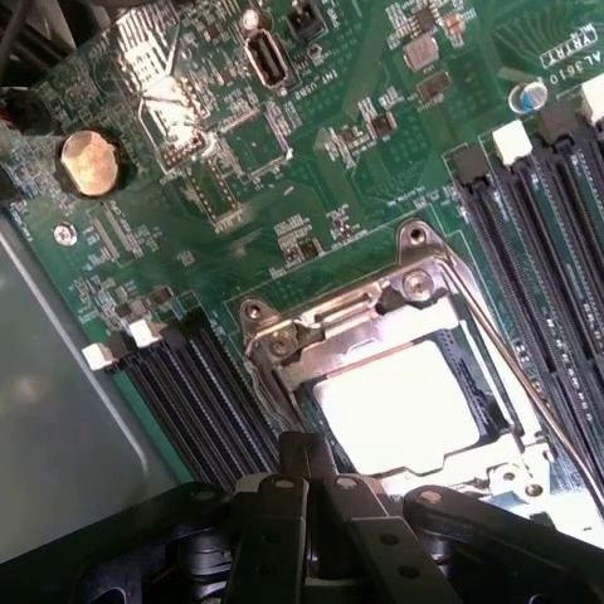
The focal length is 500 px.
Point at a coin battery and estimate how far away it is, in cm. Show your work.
Pixel: (89, 161)
Edge pixels: (75, 131), (111, 190)
Apparent size = √((111 - 75)² + (190 - 131)²) = 69 px
Real size ≈ 2.1 cm
Depth = focal length · real size / apparent size = 500 · 2.1 / 69 = 15.2 cm
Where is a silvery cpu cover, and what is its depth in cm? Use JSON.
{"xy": [352, 337], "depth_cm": 15.1}
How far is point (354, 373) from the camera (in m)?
0.15
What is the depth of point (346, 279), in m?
0.15
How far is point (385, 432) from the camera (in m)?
0.16
